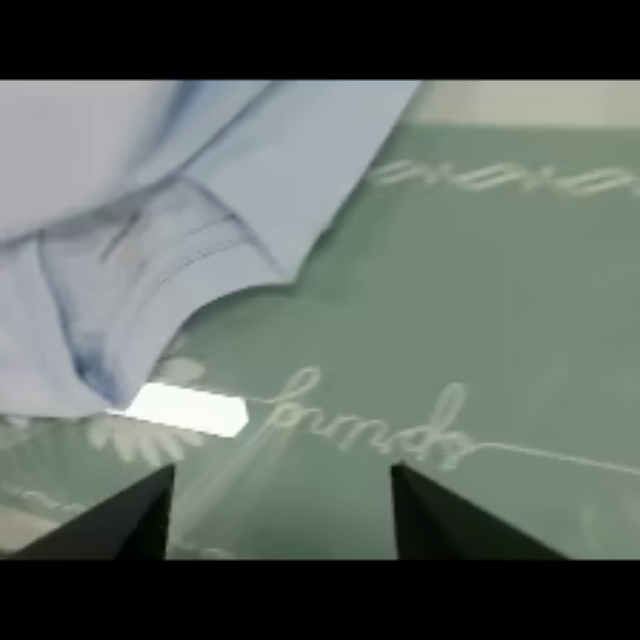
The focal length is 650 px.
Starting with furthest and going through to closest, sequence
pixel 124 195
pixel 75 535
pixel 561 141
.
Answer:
pixel 124 195 → pixel 561 141 → pixel 75 535

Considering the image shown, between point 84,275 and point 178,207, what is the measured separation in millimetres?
69

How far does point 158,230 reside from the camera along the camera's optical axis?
294 millimetres

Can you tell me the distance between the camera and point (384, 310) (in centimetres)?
26.6

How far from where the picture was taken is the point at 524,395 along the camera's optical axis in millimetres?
254

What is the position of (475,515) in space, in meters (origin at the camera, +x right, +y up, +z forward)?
(0.047, -0.038, 0.156)

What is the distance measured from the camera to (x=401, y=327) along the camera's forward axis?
26.6 cm

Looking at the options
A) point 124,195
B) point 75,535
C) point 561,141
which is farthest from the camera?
point 124,195

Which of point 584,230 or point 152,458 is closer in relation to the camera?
point 584,230

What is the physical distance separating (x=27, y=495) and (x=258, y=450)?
0.636ft

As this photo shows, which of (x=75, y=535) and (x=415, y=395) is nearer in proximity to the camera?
(x=75, y=535)

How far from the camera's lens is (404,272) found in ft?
0.842

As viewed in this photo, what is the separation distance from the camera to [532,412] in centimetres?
25.5

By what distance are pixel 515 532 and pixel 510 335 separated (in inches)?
4.61

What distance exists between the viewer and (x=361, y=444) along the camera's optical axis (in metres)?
0.297

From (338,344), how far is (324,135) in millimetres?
86

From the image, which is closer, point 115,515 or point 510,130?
point 115,515

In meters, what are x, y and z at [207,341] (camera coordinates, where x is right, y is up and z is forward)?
(-0.034, 0.007, 0.311)

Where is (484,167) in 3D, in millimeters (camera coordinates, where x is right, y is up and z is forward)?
(72, 67, 230)

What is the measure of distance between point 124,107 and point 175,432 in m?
0.162

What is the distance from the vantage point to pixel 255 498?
13.47 inches

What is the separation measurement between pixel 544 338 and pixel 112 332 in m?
0.198

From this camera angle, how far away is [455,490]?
0.285 metres
